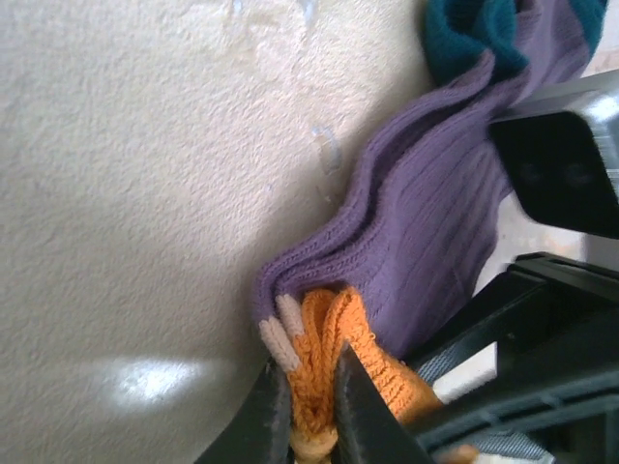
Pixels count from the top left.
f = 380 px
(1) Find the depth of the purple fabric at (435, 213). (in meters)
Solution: 0.132 m.
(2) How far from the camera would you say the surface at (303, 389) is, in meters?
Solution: Its depth is about 0.074 m.
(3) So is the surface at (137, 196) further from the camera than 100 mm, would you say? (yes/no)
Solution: No
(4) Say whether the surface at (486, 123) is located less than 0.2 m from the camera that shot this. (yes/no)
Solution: Yes
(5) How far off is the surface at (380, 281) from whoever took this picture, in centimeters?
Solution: Somewhere near 10.9 cm.
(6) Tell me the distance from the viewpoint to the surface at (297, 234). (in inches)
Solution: Roughly 3.8 in from the viewpoint.
